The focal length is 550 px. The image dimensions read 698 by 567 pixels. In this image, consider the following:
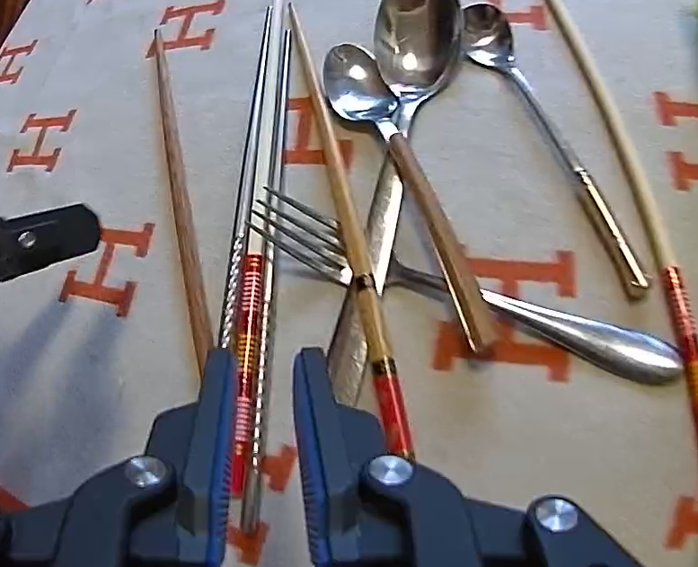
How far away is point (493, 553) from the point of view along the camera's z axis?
76 millimetres

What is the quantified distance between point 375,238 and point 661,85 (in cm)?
13.7

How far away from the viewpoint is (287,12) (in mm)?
262

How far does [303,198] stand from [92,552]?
0.175m

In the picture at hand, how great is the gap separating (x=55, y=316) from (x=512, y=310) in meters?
0.200

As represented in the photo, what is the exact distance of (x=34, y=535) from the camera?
0.063 meters

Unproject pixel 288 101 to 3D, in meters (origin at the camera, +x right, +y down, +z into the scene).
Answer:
(-0.026, -0.083, 0.239)

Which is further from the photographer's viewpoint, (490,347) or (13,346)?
(13,346)

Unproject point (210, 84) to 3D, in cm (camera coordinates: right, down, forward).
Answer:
(-6.9, -10.1, 25.8)

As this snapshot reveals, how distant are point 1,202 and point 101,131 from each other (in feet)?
0.264

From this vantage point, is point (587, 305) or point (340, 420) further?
point (587, 305)

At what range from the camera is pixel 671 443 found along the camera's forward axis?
14.9 cm

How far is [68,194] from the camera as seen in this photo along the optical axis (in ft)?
0.850

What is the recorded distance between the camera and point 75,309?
0.231 meters

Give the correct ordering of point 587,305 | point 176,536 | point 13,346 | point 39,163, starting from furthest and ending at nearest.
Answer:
1. point 39,163
2. point 13,346
3. point 587,305
4. point 176,536

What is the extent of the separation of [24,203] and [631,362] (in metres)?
0.303

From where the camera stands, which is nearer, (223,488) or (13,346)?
(223,488)

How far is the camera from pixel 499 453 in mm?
165

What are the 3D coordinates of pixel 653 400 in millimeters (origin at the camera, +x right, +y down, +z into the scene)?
(99, 40, 156)

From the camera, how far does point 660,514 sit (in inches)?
5.60

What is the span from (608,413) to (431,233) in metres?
0.085

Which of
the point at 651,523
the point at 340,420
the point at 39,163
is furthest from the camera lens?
the point at 39,163

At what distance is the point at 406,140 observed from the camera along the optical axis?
0.649 ft
